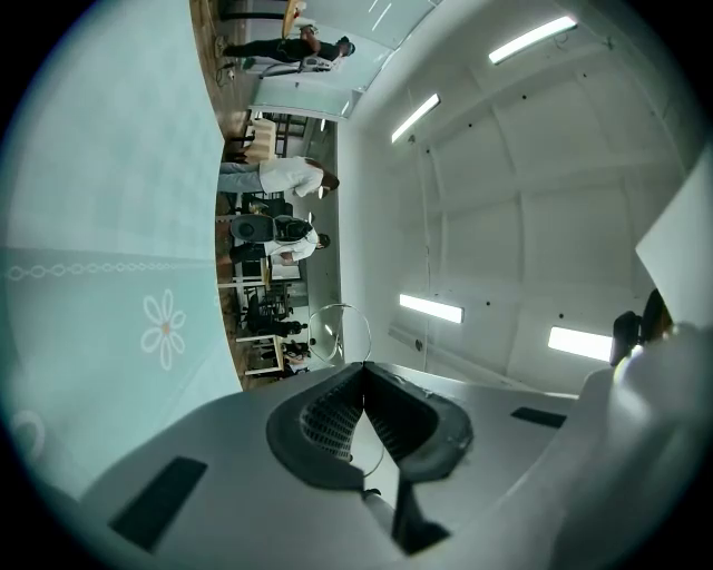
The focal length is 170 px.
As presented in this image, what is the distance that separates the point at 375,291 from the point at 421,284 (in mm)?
1124

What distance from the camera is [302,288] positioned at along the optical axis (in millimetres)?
7095

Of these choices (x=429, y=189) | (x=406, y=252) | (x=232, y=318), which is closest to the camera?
(x=232, y=318)

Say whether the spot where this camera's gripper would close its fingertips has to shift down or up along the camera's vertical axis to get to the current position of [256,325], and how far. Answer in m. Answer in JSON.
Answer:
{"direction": "down", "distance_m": 0.668}

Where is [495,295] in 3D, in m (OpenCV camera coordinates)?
(2.065, 0.202, 2.164)

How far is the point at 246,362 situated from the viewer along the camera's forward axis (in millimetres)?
2796

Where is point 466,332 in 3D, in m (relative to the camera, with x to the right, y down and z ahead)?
(1.847, 0.871, 2.583)

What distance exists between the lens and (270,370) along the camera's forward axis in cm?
269.6

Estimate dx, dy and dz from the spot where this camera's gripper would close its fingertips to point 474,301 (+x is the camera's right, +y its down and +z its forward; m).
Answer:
(1.888, 0.259, 2.371)

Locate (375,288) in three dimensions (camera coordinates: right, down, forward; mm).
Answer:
(392, 159, 4103)

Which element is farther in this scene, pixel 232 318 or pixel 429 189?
pixel 429 189

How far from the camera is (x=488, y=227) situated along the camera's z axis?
2243 mm

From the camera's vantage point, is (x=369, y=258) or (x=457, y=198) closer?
(x=457, y=198)

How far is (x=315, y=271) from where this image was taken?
659.0 cm

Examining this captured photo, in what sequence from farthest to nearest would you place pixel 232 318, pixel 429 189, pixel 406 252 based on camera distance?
pixel 406 252 → pixel 429 189 → pixel 232 318

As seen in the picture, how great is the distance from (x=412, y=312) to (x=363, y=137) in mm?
4663

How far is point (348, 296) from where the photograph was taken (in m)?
3.840

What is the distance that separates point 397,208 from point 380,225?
0.703 meters

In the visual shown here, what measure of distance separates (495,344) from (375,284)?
2772mm

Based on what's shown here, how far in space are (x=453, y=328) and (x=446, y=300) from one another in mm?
559

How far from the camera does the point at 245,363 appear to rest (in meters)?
2.705

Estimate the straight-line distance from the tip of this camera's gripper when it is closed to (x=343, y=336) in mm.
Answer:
3981

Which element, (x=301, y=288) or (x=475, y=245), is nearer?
(x=475, y=245)

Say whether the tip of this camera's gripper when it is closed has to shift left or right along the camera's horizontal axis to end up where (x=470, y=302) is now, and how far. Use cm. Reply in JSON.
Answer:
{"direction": "right", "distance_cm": 185.5}

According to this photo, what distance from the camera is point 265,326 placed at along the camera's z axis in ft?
8.499

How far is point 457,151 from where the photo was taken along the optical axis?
245.7cm

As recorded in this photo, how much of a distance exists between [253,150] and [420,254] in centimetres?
367.4
